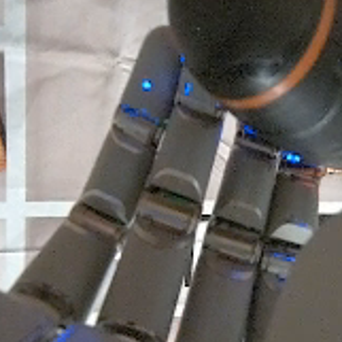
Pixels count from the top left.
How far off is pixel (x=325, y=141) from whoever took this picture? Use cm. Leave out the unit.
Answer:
11.1
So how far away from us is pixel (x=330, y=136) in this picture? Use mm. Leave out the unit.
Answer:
110
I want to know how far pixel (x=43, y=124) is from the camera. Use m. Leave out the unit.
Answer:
0.509
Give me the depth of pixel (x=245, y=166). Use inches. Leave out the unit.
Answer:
5.2
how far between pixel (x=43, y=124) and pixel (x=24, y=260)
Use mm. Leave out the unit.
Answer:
144
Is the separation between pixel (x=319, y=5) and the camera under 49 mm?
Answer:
no
